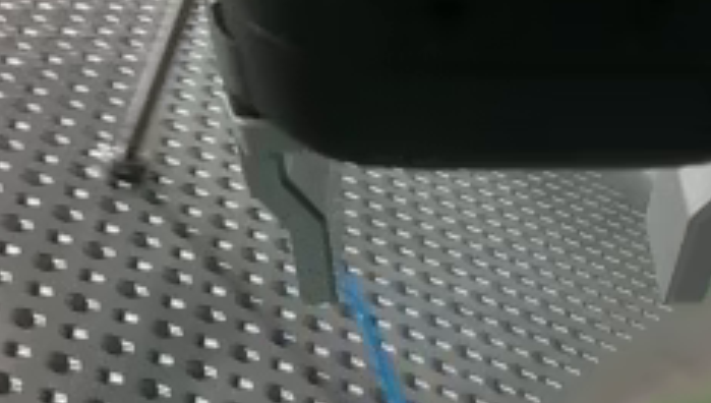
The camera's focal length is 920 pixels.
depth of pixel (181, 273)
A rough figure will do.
Somewhere near 354 mm.

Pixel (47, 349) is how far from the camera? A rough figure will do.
It's about 298 mm away.

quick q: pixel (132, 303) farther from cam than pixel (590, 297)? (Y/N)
N.

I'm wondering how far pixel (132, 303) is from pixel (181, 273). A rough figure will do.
Around 29 mm.

